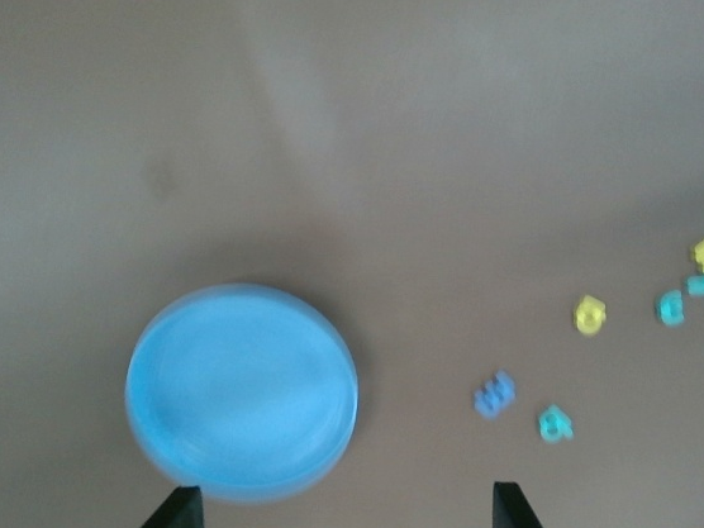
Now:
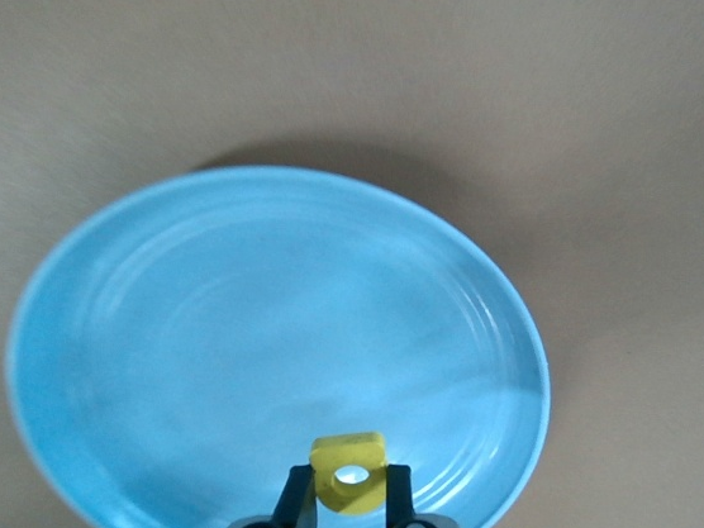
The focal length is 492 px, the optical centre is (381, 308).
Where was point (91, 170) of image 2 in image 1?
[190, 283]
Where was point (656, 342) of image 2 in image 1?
[411, 392]
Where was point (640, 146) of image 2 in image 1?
[402, 311]
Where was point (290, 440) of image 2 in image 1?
[242, 412]
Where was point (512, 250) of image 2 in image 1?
[351, 342]
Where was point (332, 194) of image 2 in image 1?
[282, 310]
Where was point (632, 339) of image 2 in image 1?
[401, 390]
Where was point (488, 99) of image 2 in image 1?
[346, 285]
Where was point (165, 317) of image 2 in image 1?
[203, 345]
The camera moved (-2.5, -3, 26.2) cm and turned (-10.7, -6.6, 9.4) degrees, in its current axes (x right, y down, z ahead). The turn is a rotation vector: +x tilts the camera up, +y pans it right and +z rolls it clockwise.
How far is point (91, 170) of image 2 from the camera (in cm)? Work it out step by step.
Same point in image 1: (190, 283)
Lens distortion: small
With the camera's turn undone = (190, 283) rotated by (10.7, 6.6, -9.4) degrees = (240, 219)
Shift in x = 240 - 91 = 149 px
Pixels from centre = 240 - 381 = -141 px
Depth = (focal length * move right - pixels from centre * move ahead) / shift = (492 * (-2.5) - (-141) * 26.2) / 149 = (-1230 - (-3694.2)) / 149 = 2464.2 / 149 = 16.5 cm
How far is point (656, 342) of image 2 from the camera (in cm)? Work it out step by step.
Same point in image 1: (411, 392)
Lens distortion: small
With the camera's turn undone = (411, 392) rotated by (10.7, 6.6, -9.4) degrees = (474, 289)
Shift in x = 474 - 656 = -182 px
Pixels from centre = 474 - 381 = 93 px
Depth = (focal length * move right - pixels from centre * move ahead) / shift = (492 * (-2.5) - 93 * 26.2) / (-182) = (-1230 - 2436.6) / (-182) = -3666.6 / (-182) = 20.1 cm
